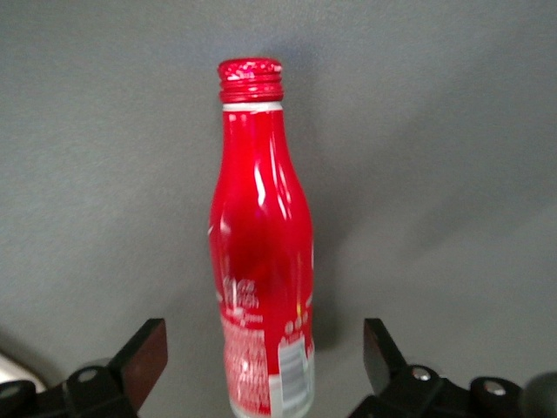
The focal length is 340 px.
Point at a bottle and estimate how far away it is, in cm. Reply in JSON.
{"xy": [261, 234], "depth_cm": 14.0}
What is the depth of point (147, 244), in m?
0.187
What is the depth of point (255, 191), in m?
0.139
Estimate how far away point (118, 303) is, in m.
0.198
